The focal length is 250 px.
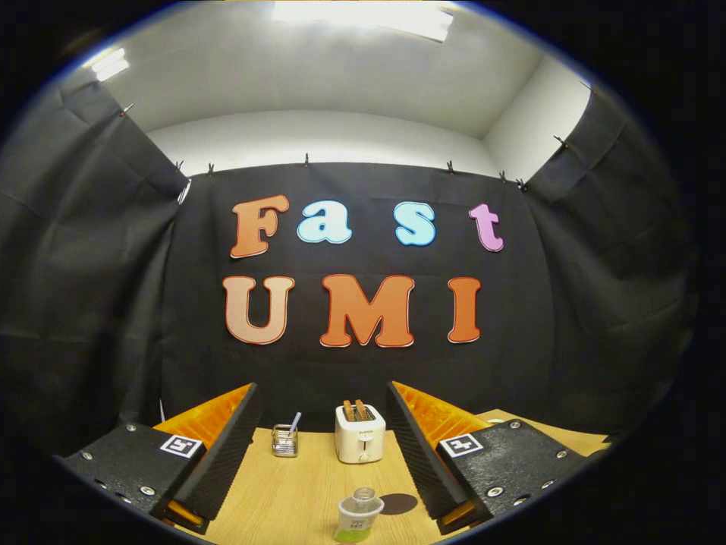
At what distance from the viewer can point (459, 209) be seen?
1.127m

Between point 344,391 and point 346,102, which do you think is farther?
point 346,102

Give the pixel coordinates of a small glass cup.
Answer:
[285, 441]

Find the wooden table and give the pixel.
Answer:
(297,493)

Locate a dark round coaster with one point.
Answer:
(399, 503)

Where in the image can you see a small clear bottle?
(357, 518)

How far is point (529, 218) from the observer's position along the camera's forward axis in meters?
1.204

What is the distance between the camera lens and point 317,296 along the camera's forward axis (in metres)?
0.856

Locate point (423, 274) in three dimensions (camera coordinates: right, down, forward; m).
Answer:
(0.235, 0.007, 0.942)

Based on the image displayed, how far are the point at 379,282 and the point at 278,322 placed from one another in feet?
1.293

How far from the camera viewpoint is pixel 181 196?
0.968 metres

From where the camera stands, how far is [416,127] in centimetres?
248.8

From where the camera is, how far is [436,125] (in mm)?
2579

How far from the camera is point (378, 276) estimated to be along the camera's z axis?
91.0 centimetres

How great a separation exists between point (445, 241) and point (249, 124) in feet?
8.303

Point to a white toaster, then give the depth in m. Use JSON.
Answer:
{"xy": [359, 433], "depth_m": 0.469}

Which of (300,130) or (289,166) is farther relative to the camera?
(300,130)

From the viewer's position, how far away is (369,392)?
76.5 centimetres

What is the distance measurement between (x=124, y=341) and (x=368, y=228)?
3.468 ft

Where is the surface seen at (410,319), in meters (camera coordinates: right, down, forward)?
(0.172, 0.192, 0.870)

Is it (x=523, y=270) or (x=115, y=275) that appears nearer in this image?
(x=115, y=275)

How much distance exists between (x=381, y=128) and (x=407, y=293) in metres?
2.404
